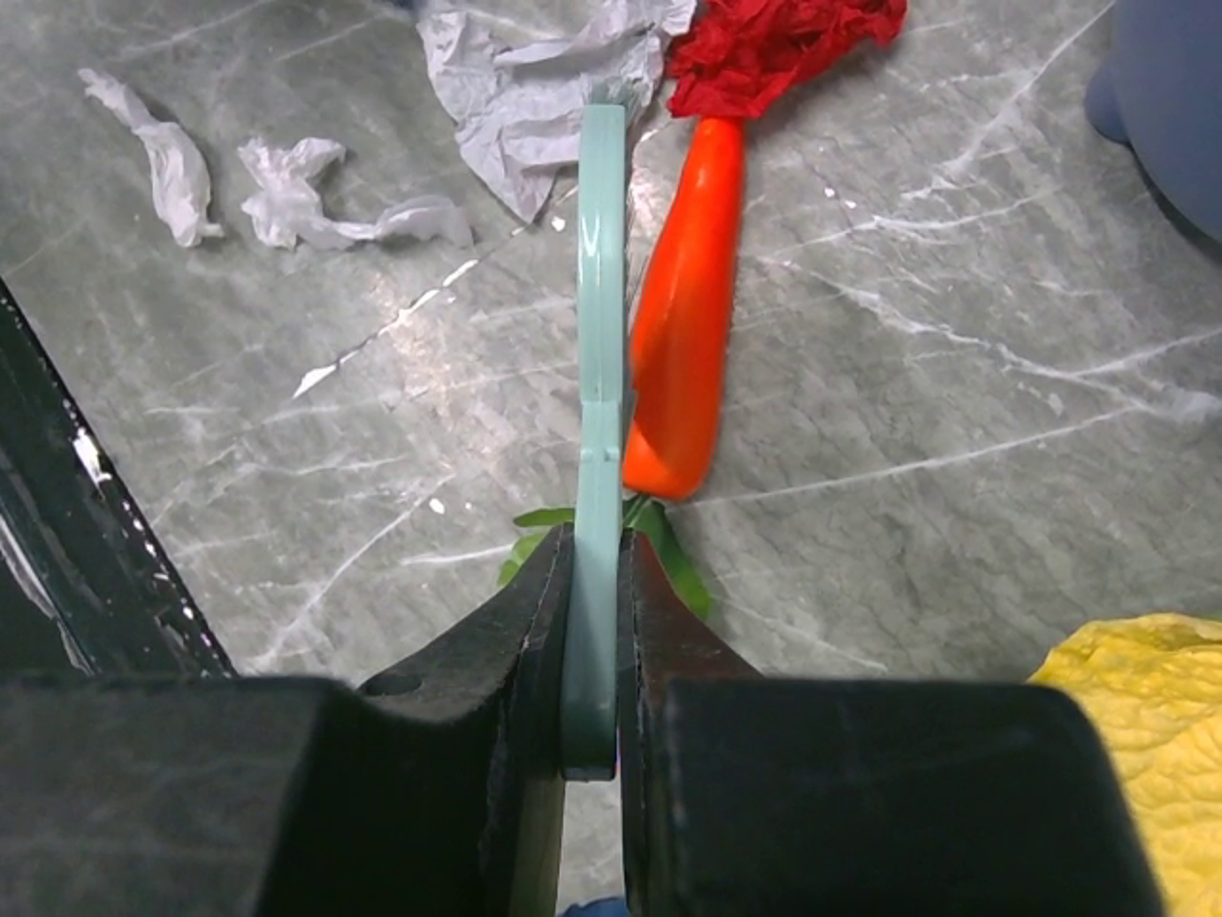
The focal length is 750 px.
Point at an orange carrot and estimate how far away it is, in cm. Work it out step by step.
Pixel: (680, 329)
Endpoints: (660, 498), (706, 119)
Size in the image = √((706 − 660)² + (498 − 119)²) = 382 px
True size ≈ 16.0 cm
Depth = focal length × true size / size in the image = 750 × 16.0 / 382 = 31.4 cm
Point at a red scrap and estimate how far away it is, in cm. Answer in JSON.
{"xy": [749, 48], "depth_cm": 31.2}
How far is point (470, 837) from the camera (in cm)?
5.7
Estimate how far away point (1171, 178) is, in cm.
27.8
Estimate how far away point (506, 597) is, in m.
0.104
